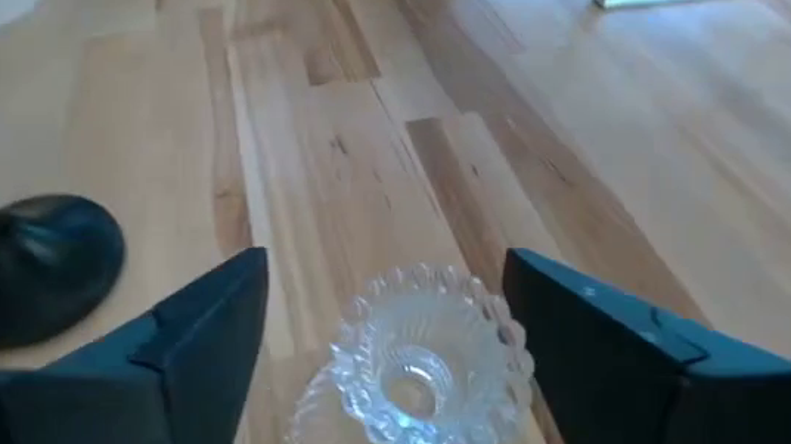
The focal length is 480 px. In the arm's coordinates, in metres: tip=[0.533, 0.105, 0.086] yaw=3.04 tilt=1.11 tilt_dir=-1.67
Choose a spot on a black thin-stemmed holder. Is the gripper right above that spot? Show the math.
Black thin-stemmed holder: pixel (31, 269)
Where the gripper would land: (384, 395)
Error right in the image ≈ -0.130 m
Error up in the image ≈ 0.036 m
Image right, in the arm's axes = (cos(yaw), sin(yaw)) = (cos(3.04), sin(3.04)) = (-0.995, 0.101)
Image up, in the arm's axes = (-sin(yaw), cos(yaw)) = (-0.101, -0.995)
Move = error right * image right + error up * image up = -0.130 * (-0.995, 0.101) + 0.036 * (-0.101, -0.995) = (0.126, -0.049) m
Target = tip + move = (0.533, 0.105) + (0.126, -0.049) = (0.659, 0.056) m
Distance to move = sqrt(0.126^2 + (-0.049)^2) = 0.135 m
Lined up (within 0.02 m)? 0.135 >= 0.02, so no
